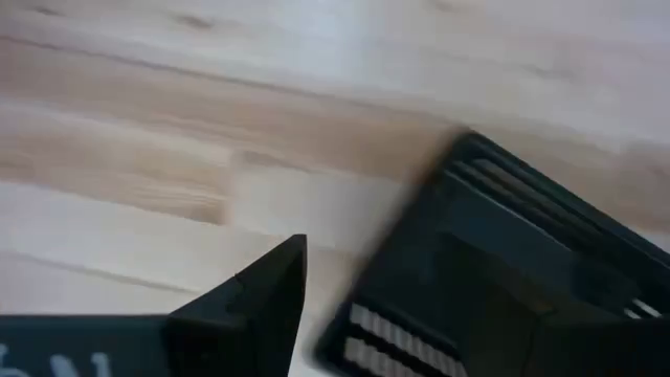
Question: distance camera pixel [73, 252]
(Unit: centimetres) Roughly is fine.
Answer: 21 centimetres, roughly.

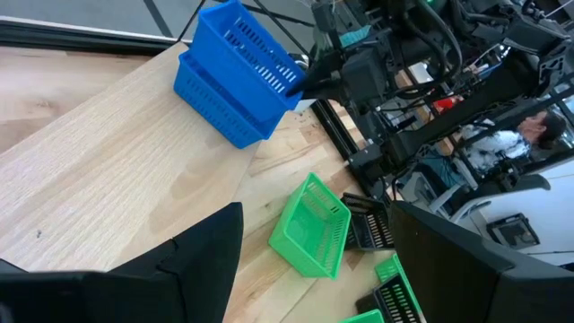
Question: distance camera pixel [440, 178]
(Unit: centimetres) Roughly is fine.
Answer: 212 centimetres, roughly.

